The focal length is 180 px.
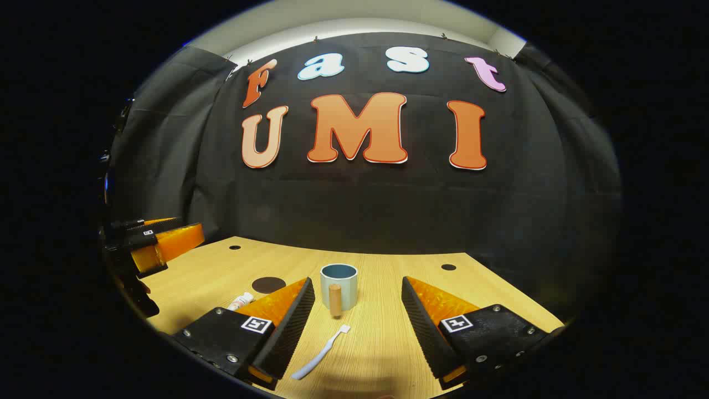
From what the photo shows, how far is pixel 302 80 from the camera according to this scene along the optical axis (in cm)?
65.7

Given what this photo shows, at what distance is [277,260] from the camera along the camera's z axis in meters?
0.59

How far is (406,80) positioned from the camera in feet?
1.79

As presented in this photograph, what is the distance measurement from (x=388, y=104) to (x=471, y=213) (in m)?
0.58

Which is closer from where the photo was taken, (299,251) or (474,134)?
(474,134)

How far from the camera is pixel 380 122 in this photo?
59.5cm

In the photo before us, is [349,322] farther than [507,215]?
No

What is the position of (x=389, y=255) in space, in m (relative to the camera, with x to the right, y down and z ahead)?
(0.137, 0.240, 0.688)

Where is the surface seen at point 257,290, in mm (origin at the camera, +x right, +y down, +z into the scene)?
(-258, 257, 364)

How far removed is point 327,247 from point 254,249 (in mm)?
330

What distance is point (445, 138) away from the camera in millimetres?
553

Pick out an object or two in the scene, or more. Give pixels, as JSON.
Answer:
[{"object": "table", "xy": [388, 343]}, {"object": "cup", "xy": [339, 285]}, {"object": "toothbrush", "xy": [320, 354]}]

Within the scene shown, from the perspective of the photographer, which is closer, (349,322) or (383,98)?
(349,322)

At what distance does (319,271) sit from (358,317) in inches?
10.28

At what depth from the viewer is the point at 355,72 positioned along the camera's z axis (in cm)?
59.1

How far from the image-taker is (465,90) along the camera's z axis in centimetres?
49.0

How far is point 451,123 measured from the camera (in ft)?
1.75

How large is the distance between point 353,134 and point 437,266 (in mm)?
633
